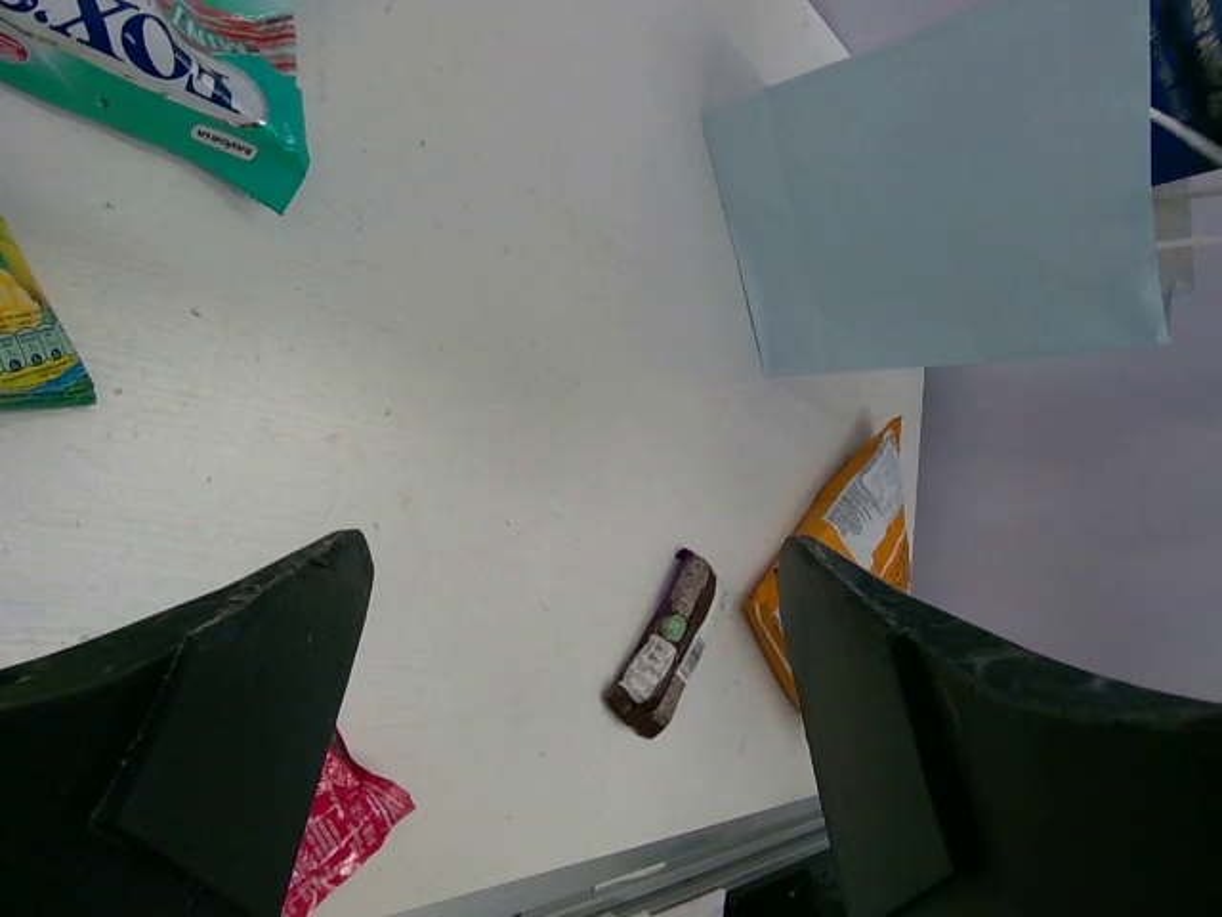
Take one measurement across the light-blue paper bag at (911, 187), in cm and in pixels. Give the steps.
Real size ≈ 26.5 cm
Edge pixels: (723, 204), (1149, 167)
Size in pixels = √((1149 − 723)² + (204 − 167)²) = 428 px
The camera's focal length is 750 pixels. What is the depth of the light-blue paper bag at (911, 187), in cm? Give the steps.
Distance from the camera = focal length × real size / size in pixels = 750 × 26.5 / 428 = 46.4 cm
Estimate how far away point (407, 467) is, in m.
0.374
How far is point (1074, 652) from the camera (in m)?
0.766
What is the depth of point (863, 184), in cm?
49.3
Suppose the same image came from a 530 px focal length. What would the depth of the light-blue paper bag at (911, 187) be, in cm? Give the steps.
Distance from the camera = focal length × real size / size in pixels = 530 × 26.5 / 428 = 32.8 cm
